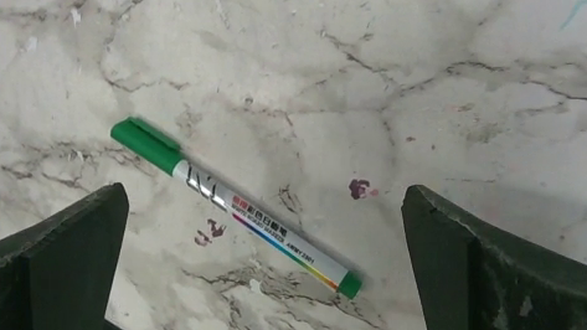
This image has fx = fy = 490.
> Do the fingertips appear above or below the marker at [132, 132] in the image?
The fingertips appear below the marker at [132, 132] in the image.
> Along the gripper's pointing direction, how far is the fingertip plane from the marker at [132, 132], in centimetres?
Something like 7.7 cm.
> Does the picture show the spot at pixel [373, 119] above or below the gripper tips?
The spot at pixel [373, 119] appears above the gripper tips in the picture.
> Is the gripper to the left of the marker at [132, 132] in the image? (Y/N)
N
